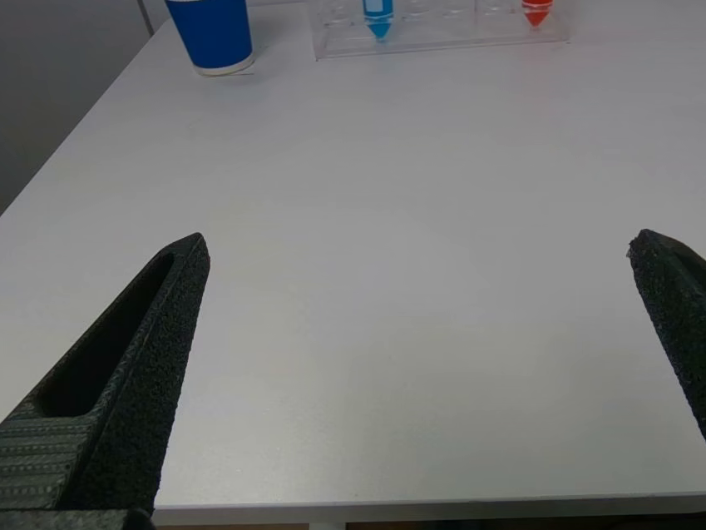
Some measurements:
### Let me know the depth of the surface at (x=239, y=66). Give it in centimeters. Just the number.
52.4

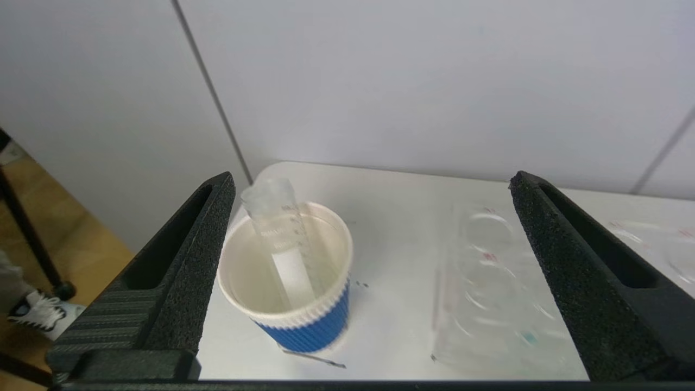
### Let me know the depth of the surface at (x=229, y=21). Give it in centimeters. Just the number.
30.4

